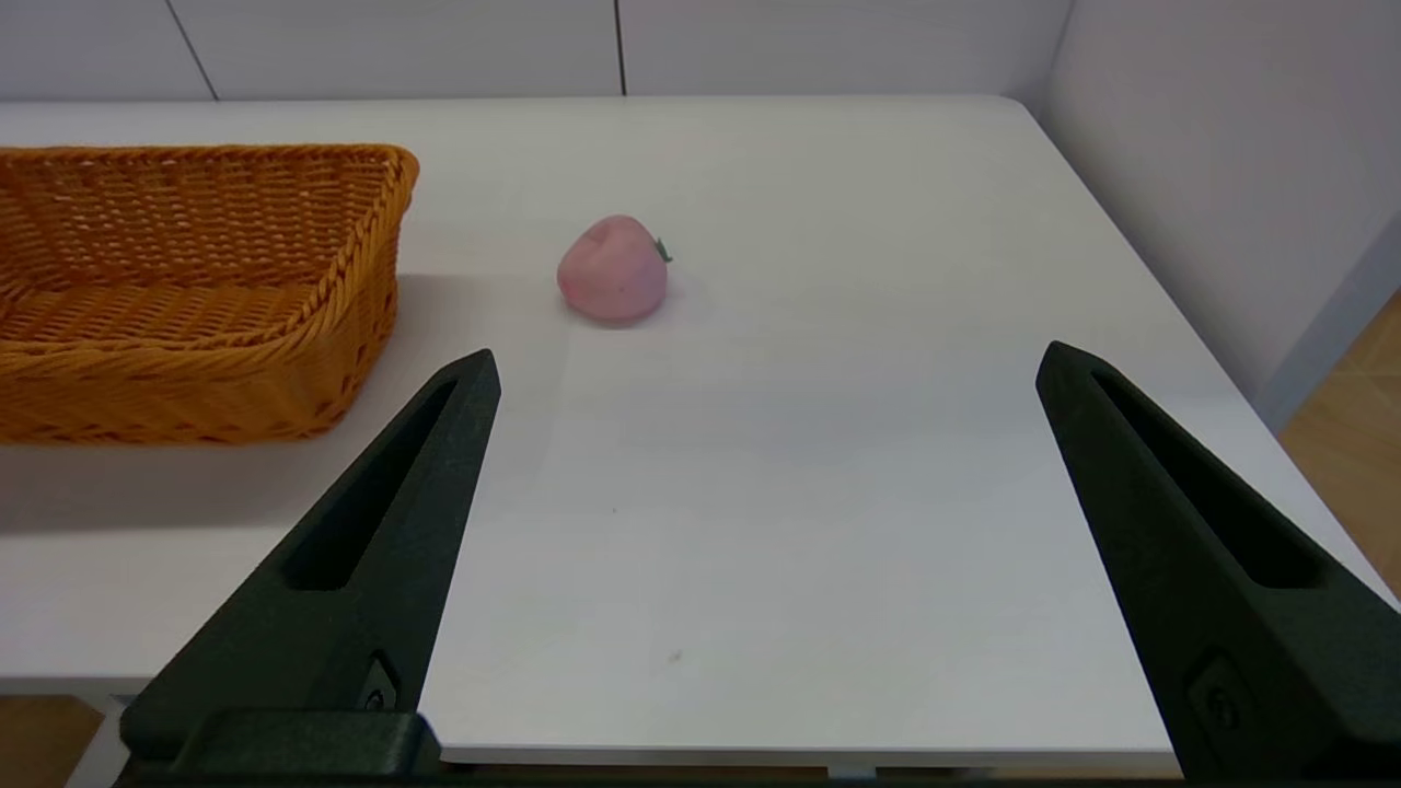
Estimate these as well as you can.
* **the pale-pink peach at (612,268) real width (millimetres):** 63
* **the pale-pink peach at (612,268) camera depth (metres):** 0.41
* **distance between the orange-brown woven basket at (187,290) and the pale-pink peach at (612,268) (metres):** 0.28
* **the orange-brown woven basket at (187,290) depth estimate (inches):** 18
